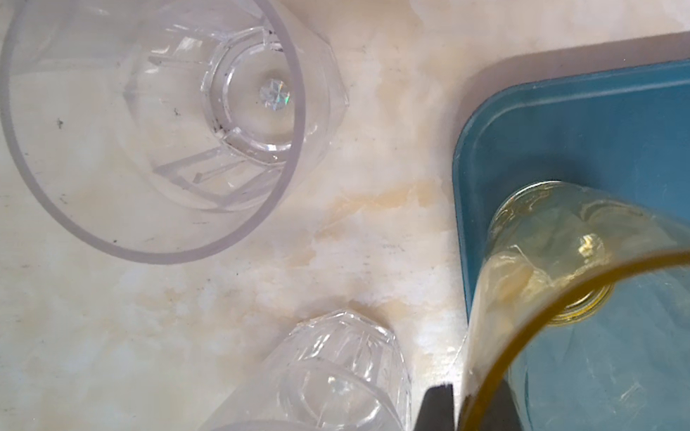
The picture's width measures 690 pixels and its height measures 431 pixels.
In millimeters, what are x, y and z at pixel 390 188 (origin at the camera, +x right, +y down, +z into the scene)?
(22, -12, 219)

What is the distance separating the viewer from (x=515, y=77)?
19.4 centimetres

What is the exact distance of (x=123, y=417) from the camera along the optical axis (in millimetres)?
278

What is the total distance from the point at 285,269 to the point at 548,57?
0.15m

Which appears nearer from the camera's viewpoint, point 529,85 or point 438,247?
point 529,85

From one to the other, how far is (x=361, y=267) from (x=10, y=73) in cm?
14.1

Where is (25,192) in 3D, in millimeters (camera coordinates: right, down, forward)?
(-143, -13, 261)

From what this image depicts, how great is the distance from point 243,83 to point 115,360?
14.2 centimetres

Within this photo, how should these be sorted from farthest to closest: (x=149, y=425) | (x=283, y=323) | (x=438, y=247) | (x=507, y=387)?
(x=149, y=425) > (x=283, y=323) > (x=438, y=247) > (x=507, y=387)

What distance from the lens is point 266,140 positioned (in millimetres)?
227

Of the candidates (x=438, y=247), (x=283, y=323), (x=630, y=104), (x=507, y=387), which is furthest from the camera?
(x=283, y=323)

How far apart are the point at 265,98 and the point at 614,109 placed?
156 mm

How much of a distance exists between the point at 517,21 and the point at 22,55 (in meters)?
0.17

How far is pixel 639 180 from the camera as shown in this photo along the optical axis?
0.614 feet

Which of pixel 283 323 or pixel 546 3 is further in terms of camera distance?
pixel 283 323

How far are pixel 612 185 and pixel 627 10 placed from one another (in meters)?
0.07

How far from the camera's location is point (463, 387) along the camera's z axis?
0.09 metres

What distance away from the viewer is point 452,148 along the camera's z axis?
0.683ft

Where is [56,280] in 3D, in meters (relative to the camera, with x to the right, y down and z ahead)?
(-0.131, 0.026, 0.268)

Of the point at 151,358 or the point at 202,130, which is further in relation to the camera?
the point at 151,358

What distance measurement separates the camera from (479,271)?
0.21m

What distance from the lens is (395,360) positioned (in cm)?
23.2

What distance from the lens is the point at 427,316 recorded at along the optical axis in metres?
0.23
